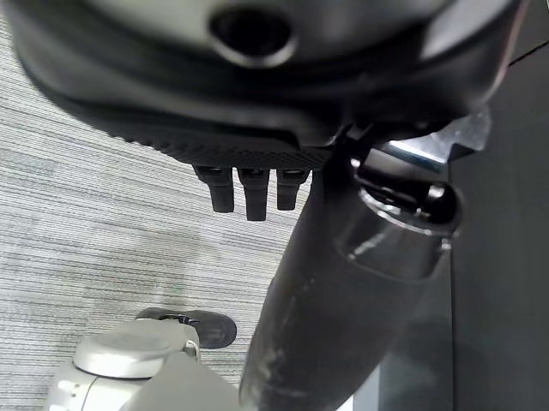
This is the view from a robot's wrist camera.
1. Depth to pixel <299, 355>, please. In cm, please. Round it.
9
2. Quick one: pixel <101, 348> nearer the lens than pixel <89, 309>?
Yes
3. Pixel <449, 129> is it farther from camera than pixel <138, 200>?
No
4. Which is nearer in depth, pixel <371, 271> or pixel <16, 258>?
pixel <371, 271>
